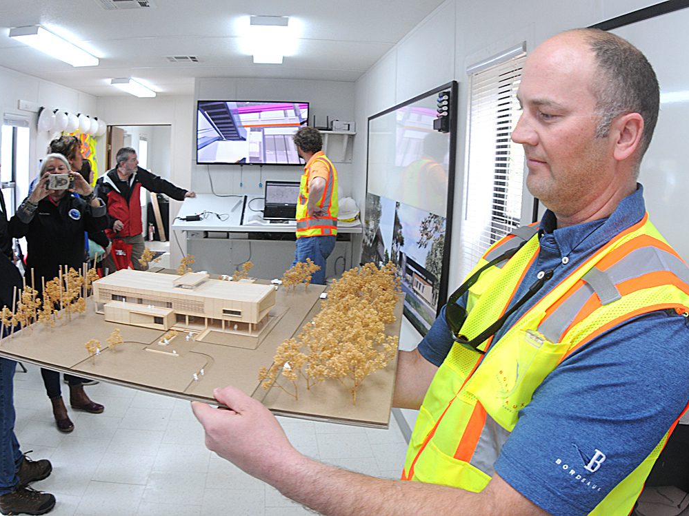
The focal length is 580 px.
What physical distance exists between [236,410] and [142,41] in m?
4.51

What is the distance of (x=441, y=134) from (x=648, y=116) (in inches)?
90.6

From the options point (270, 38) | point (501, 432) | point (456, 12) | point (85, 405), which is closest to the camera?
point (501, 432)

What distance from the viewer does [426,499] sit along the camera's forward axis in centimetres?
86

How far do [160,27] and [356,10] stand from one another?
1577mm

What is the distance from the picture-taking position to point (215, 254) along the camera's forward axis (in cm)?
668

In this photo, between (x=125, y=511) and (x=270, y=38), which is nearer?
(x=125, y=511)

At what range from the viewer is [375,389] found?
1339 mm

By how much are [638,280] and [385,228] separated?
391 centimetres

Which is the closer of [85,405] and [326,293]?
[326,293]

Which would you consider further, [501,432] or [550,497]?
[501,432]

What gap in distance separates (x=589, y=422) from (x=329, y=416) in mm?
587

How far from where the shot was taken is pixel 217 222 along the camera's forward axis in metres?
6.46

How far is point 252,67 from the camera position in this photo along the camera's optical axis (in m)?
6.28

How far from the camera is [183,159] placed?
9355 mm

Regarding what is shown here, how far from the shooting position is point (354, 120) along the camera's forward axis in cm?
707

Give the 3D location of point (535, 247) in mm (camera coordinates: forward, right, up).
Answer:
(1119, 367, 20)

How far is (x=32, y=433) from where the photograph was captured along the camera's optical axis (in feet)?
10.8

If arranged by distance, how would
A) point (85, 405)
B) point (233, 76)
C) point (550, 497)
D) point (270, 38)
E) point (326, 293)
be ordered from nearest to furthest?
1. point (550, 497)
2. point (326, 293)
3. point (85, 405)
4. point (270, 38)
5. point (233, 76)

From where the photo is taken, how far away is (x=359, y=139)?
21.9 feet

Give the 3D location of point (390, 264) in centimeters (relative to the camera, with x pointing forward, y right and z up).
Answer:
(203, 16, -2)

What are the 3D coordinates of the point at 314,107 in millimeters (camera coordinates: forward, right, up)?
(7156, -365, 1857)

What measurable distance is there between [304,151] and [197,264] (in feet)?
7.73
